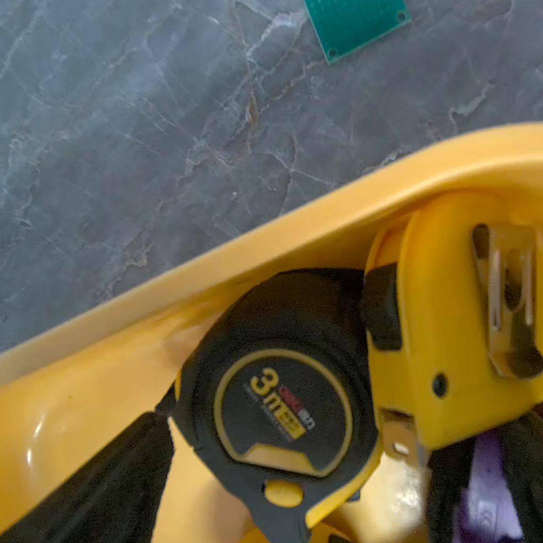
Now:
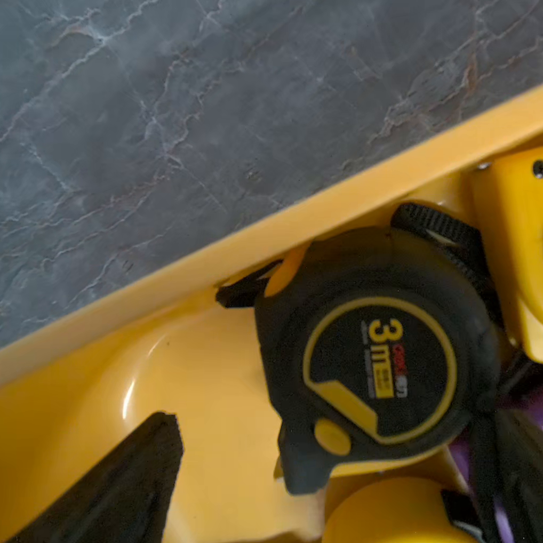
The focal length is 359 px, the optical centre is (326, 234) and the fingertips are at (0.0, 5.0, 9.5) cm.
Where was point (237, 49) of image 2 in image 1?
[59, 121]
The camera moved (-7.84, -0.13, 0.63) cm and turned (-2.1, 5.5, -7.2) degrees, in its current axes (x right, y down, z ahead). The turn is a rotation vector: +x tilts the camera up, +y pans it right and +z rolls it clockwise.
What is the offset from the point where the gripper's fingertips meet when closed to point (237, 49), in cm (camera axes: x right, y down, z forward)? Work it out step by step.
In image 1: (59, 121)
Lens distortion: small
Without the rotation = (59, 121) rotated by (2.1, -5.5, 7.2) degrees = (16, 58)
Parallax in x = 16 - 237 = -221 px
Pixels from centre = 16 - 326 = -310 px
Depth = (focal length × move right - pixels from centre × move ahead) / parallax = (359 × (-7.84) - (-310) × 0.63) / (-221) = (-2814.56 - (-195.3)) / (-221) = -2619.26 / (-221) = 11.9 cm
Right of the camera ≈ -3.0 cm
Down from the camera ≈ -5.8 cm
Offset = (right, down, depth) - fingertips = (-3.0, -5.8, 11.9) - (0.0, 5.0, 9.5) = (-3.0, -10.8, 2.4) cm
Between the fingers? no
